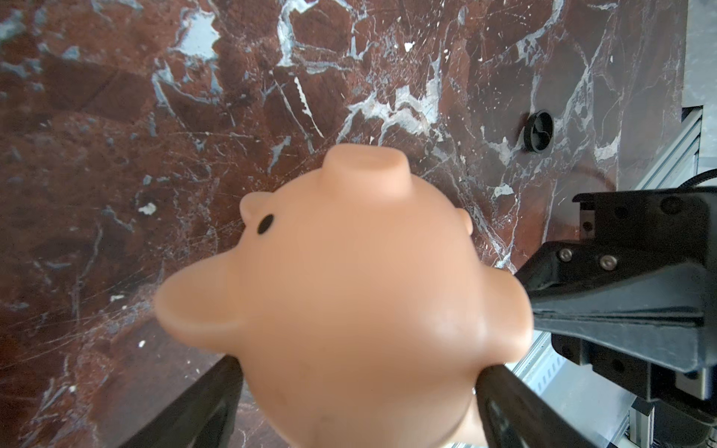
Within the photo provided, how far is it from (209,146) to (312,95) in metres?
0.060

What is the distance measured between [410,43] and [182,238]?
17.3 centimetres

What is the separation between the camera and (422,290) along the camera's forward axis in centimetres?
6.8

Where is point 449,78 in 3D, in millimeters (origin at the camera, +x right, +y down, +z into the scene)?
(67, -98, 182)

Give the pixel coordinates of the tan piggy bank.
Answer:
(360, 310)

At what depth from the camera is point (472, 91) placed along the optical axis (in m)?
0.194

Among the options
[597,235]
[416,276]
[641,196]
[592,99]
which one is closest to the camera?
[416,276]

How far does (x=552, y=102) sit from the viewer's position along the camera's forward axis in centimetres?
24.1

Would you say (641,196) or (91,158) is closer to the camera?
(91,158)

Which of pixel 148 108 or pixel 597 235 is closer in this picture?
pixel 148 108

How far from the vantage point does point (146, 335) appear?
127 mm

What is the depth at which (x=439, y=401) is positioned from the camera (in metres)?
0.075

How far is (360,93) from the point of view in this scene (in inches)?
6.07

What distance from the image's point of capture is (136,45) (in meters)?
0.106

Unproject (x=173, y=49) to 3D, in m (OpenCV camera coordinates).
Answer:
(-0.082, -0.073, 0.112)

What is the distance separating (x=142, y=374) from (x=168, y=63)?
5.64 inches

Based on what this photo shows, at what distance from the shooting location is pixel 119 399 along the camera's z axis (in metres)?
0.127

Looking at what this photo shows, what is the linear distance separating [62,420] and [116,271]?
71mm
